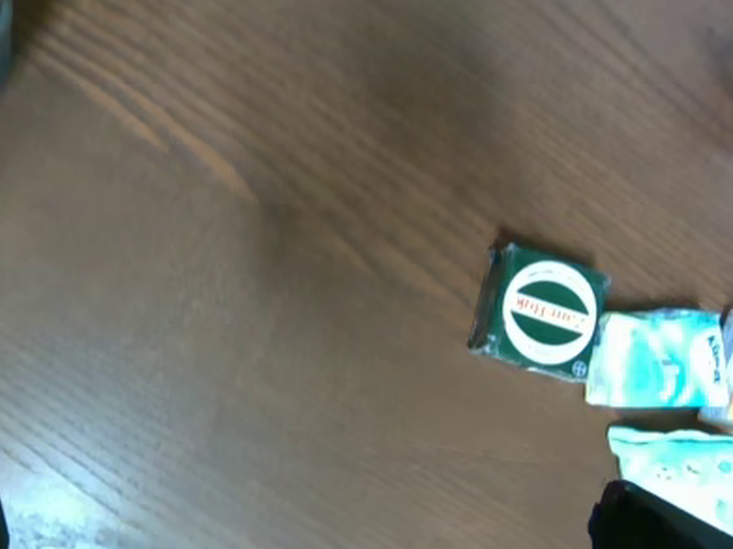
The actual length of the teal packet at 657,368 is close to 0.076m.
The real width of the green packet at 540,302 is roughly 0.064m.
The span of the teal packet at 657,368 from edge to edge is 0.053m.
